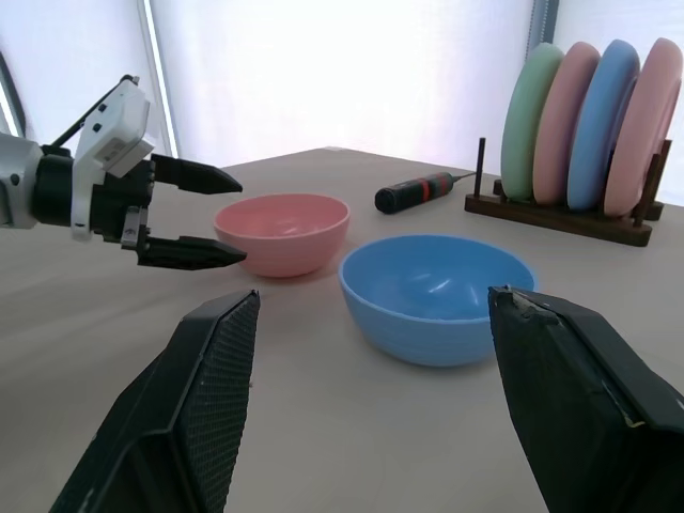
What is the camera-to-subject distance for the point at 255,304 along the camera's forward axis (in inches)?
4.01

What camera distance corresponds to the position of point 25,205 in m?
0.28

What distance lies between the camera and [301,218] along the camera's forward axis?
1.557ft

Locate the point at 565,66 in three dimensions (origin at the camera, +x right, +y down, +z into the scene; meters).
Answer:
(0.260, -0.216, 0.473)

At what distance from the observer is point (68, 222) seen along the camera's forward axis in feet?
0.96

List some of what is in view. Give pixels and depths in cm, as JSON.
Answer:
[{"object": "blue bowl", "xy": [433, 294], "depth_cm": 34.5}]

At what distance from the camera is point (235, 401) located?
0.08 metres

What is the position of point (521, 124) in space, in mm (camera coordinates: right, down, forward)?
(218, -156, 495)

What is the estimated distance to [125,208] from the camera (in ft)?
0.97

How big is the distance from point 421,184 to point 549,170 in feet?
0.54

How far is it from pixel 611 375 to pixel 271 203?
41.7 centimetres

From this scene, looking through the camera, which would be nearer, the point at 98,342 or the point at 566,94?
the point at 98,342

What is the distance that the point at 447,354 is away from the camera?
25.5cm

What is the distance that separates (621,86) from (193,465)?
53.3 cm

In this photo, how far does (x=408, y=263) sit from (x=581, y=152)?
0.870 ft

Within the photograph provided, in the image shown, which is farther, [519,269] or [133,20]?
[133,20]

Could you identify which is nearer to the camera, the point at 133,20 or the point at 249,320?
the point at 249,320

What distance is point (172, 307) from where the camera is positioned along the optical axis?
14.31 inches
